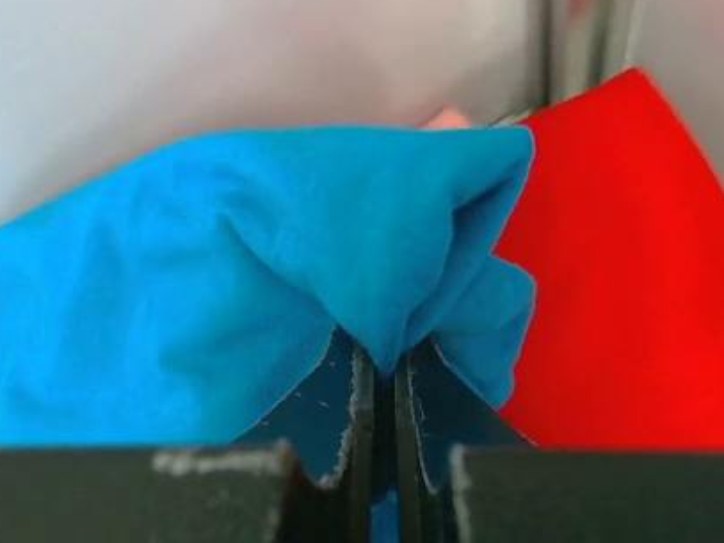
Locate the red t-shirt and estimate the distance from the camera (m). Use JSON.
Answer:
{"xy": [644, 266], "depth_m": 0.218}

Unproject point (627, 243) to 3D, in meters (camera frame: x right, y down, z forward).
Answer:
(0.086, -0.009, 0.221)

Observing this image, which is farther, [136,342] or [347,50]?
[347,50]

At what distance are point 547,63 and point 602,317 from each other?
0.397 feet

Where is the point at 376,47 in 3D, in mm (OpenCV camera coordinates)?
(5, -77, 234)

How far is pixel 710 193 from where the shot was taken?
21.9cm

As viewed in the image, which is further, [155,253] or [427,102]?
[427,102]

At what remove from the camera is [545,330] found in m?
0.220

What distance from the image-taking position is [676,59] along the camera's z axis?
0.726ft

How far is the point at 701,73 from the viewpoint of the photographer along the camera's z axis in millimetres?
211

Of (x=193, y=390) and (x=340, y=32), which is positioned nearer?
(x=193, y=390)

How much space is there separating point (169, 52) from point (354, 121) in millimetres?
94

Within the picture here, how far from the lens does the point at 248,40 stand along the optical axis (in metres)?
0.202

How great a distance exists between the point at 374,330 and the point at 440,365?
0.061 ft

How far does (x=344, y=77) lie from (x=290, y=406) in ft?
0.560

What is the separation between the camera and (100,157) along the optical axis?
0.704 feet

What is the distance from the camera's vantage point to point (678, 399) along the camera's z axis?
207 millimetres

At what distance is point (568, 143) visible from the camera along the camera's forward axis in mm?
235

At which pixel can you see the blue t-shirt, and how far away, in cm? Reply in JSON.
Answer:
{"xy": [225, 275], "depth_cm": 17.5}
